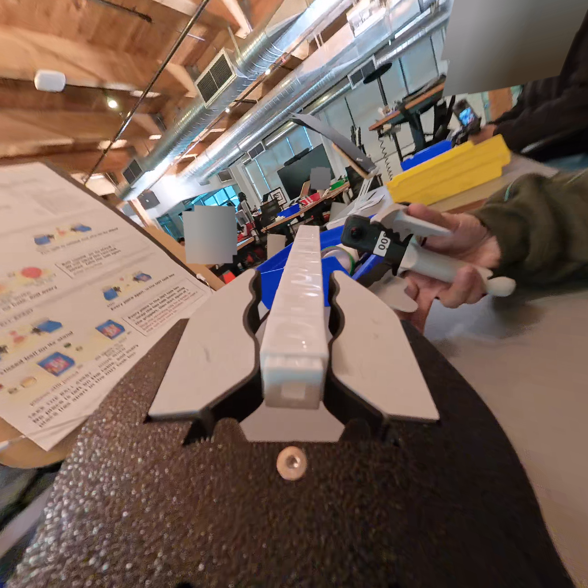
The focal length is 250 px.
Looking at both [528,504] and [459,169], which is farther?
[459,169]

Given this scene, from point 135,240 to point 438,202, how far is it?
0.77 metres

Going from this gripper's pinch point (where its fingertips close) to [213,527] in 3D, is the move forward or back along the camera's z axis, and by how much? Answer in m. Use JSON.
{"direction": "back", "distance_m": 0.102}

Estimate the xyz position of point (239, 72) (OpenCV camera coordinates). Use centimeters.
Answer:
(-71.0, -288.1, 320.3)

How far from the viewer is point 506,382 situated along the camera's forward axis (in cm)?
20.6

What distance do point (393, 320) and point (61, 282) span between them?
431 mm

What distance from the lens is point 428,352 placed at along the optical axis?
7.8cm

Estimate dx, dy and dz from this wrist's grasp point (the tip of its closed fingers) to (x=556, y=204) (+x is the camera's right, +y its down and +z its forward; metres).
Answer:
(0.270, -0.082, 0.110)

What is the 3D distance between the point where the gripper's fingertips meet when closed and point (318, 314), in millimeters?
63

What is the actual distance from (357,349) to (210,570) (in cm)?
5.9

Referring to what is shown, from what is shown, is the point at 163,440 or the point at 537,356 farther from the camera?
the point at 537,356

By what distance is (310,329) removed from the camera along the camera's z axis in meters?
0.08

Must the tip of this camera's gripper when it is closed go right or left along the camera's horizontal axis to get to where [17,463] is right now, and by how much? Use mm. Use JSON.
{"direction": "left", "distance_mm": 256}

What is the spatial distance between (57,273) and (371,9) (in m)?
6.13

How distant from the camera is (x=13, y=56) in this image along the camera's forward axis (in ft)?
7.64

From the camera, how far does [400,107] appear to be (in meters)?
2.31

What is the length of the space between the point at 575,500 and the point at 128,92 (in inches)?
221.10

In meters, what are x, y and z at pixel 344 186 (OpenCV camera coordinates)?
(0.910, -1.951, 4.458)

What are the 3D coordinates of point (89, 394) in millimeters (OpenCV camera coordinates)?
(-229, 112, 276)

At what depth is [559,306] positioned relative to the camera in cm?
24.6

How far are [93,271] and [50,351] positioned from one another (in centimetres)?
13.0

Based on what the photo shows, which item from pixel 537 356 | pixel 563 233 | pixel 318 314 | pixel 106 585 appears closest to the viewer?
pixel 106 585

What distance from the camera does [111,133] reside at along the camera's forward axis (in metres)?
4.08

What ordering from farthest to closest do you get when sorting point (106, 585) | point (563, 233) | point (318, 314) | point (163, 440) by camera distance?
point (563, 233) → point (318, 314) → point (163, 440) → point (106, 585)

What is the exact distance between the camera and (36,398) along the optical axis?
0.26 meters

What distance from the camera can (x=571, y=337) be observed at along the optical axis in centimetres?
21.3
